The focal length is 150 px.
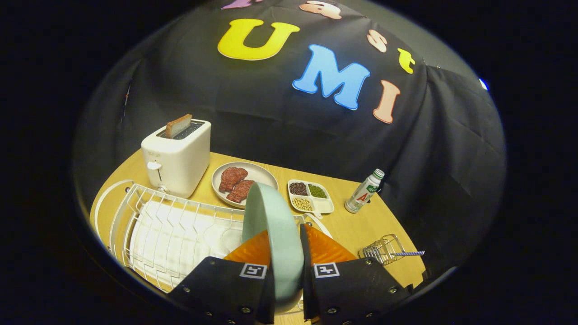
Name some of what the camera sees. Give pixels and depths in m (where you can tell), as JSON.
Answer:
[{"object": "plate", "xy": [270, 235]}, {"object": "bottle", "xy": [364, 191], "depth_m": 0.444}, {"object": "bench", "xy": [361, 225], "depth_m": 0.434}, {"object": "dish rack", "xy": [171, 230]}]

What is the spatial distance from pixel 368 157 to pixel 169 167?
0.981 metres

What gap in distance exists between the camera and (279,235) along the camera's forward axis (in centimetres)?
9.2

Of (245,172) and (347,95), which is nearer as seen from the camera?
(245,172)

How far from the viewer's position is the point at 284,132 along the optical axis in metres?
0.664

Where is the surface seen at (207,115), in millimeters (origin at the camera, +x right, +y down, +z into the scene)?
(-373, -262, 526)

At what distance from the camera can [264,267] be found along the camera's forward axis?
65 millimetres

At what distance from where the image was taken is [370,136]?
793mm

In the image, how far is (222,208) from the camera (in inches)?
9.83

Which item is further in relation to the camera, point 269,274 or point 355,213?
point 355,213

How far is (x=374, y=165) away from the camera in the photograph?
36.11 inches

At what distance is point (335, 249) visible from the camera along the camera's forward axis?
0.088 metres

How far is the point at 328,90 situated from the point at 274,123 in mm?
323

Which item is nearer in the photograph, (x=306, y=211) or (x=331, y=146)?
(x=306, y=211)

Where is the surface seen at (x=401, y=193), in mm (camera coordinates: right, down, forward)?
(768, 207, 827)

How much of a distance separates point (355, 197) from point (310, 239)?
418 millimetres

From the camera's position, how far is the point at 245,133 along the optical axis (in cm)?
62.2

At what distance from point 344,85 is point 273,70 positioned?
0.355m
